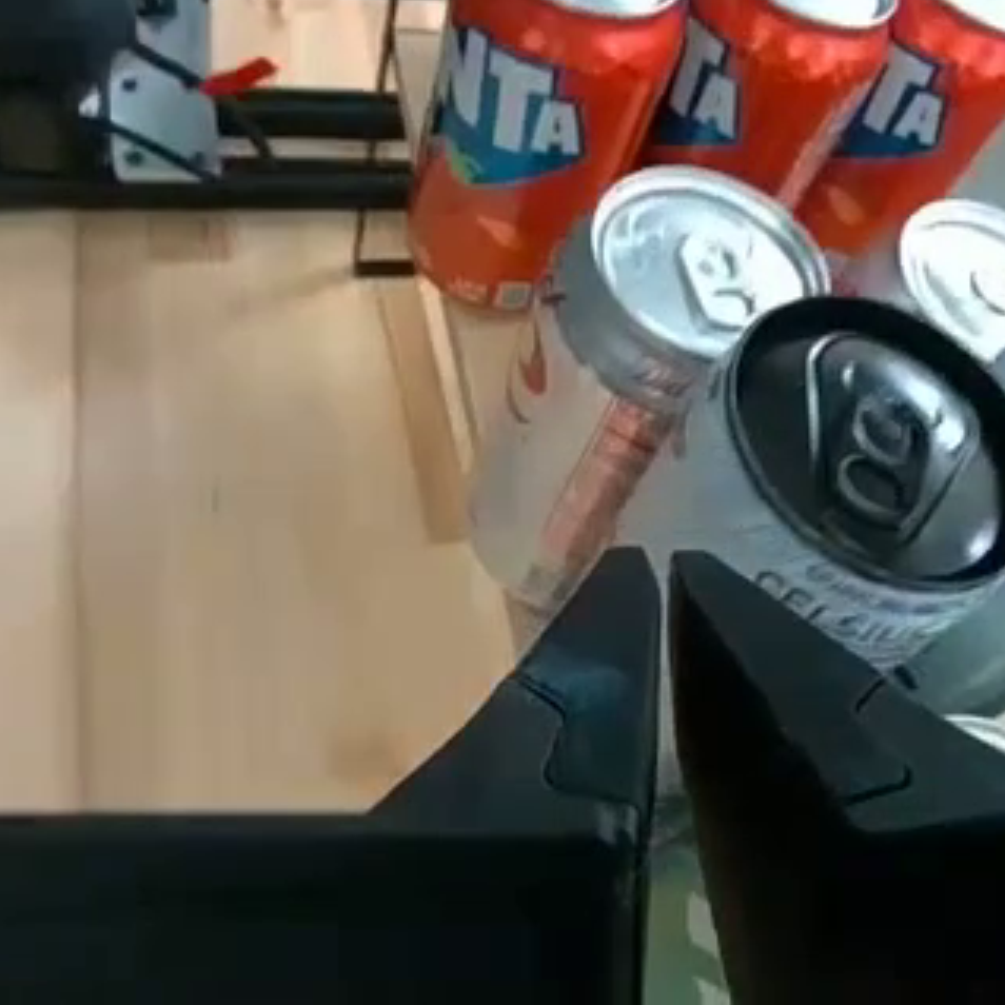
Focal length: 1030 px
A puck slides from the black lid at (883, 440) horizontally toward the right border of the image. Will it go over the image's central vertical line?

No

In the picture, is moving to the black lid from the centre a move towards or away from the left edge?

Away from

